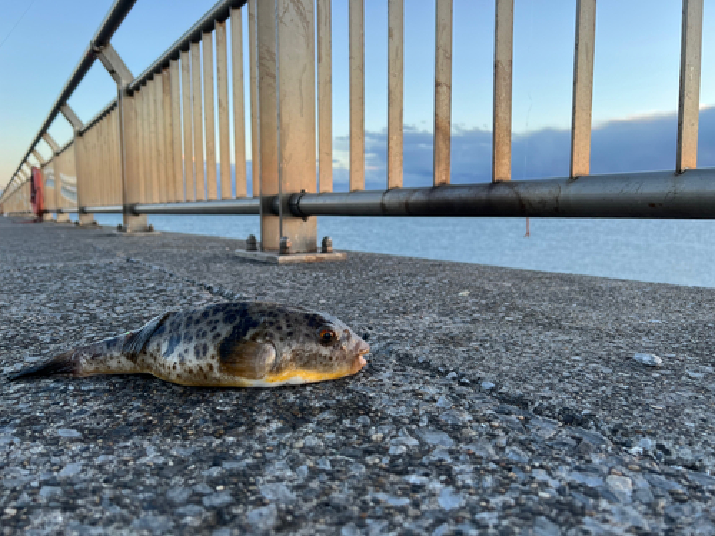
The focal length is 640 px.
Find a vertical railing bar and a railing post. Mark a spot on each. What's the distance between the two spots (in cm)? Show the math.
Vertical railing bar: at (238, 100), depth ≈ 243.2 cm
Railing post: at (126, 139), depth ≈ 388.7 cm
Offset in the image plane ≈ 95.6 cm
Depth offset = 388.7 − 243.2 = 145.5 cm
Straight-line distance = √(offset in the image plane² + depth offset²) = √(95.6² + 145.5²) = 174.1 cm
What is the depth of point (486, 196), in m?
1.58
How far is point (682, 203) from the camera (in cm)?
131.4
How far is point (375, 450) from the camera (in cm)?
92.6
